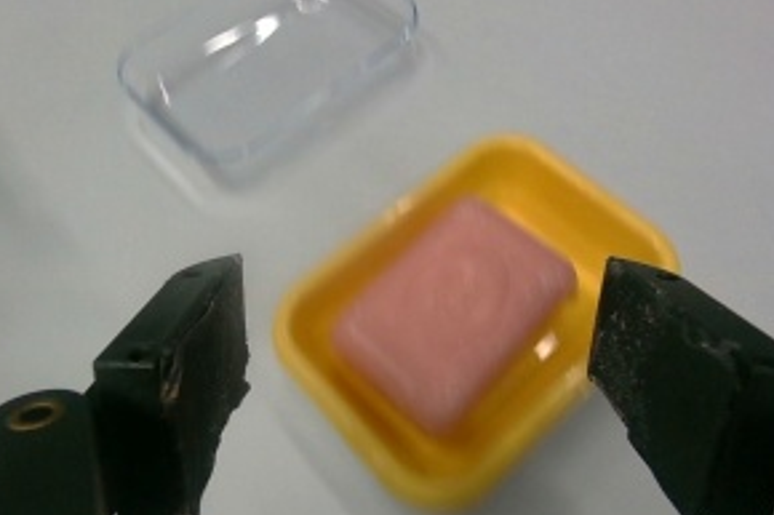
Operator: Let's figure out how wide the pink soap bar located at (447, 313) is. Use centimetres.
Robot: 5.1
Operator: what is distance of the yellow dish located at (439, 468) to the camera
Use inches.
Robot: 7.1
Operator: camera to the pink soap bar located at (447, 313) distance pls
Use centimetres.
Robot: 19.3
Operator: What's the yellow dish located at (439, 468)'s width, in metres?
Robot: 0.128
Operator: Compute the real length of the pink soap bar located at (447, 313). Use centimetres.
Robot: 7.5
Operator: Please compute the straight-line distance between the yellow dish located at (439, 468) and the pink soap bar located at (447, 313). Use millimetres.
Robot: 49
